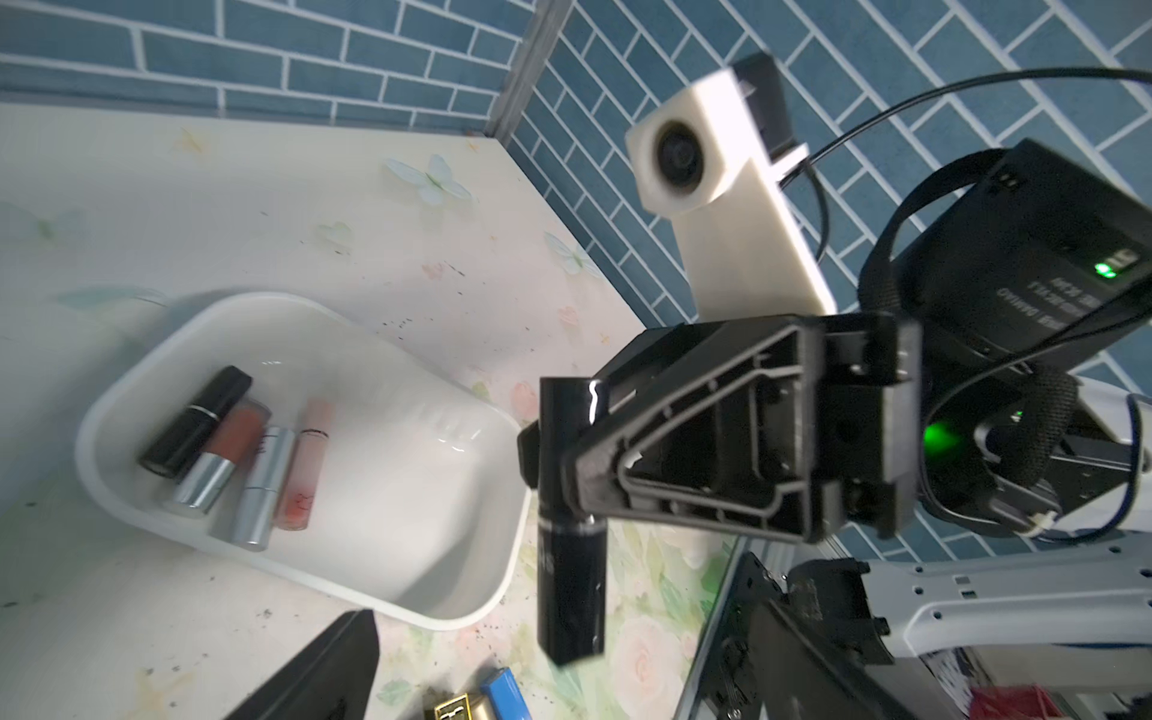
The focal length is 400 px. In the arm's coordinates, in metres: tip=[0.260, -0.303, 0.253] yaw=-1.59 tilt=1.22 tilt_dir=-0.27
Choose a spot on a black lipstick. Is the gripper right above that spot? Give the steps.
Black lipstick: pixel (571, 592)
Where the gripper would land: (352, 687)
Offset right in the picture ≈ 0.009 m
Offset up in the picture ≈ 0.008 m
Picture right, in the arm's axes = (cos(yaw), sin(yaw)) = (cos(-1.59), sin(-1.59)) = (-0.019, -1.000)
Picture up, in the arm's axes = (-sin(yaw), cos(yaw)) = (1.000, -0.019)
Move = offset right × picture right + offset up × picture up = 0.009 × (-0.019, -1.000) + 0.008 × (1.000, -0.019) = (0.008, -0.009) m
New position = tip + move = (0.260, -0.303) + (0.008, -0.009) = (0.268, -0.312) m
Distance to move = √(0.008² + (-0.009)²) = 0.012 m
Lined up (within 0.02 m)? 0.012 < 0.02, so yes
